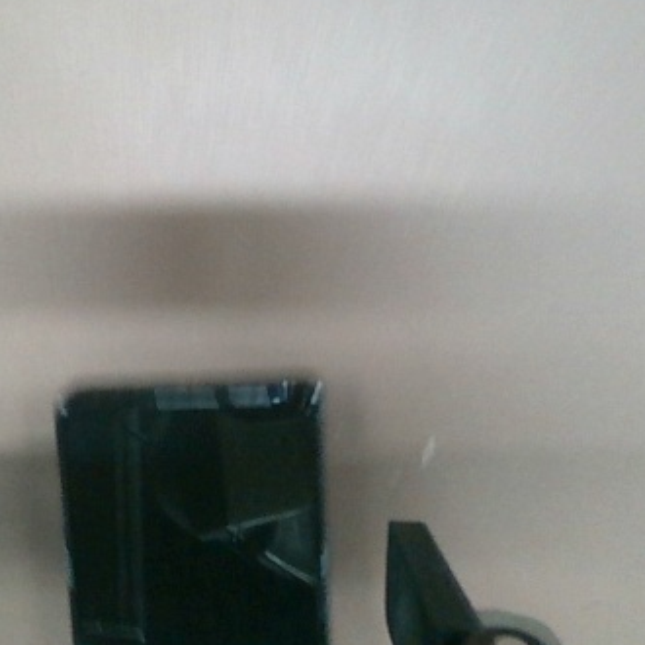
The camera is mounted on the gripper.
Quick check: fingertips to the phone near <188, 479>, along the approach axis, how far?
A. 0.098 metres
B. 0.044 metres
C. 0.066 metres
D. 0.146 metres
B
